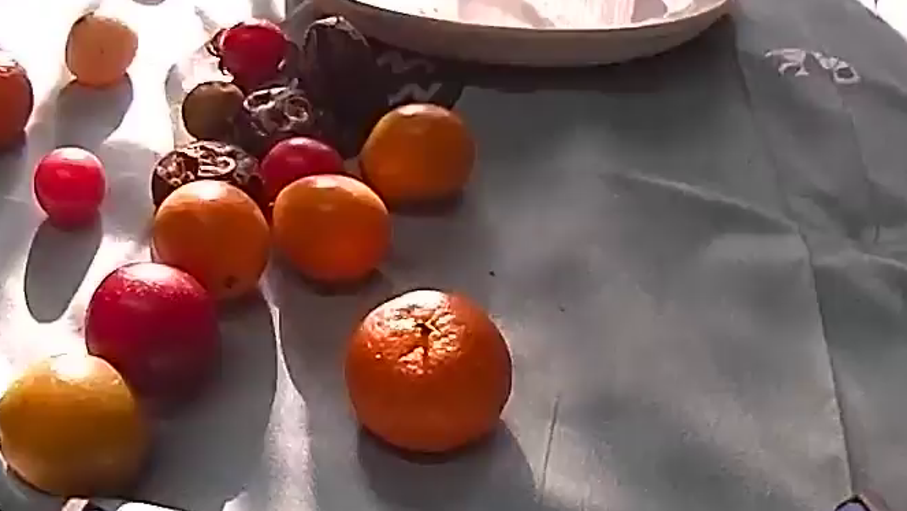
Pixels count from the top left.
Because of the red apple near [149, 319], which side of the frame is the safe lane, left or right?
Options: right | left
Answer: right
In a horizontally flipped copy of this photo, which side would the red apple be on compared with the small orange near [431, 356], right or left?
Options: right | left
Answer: right
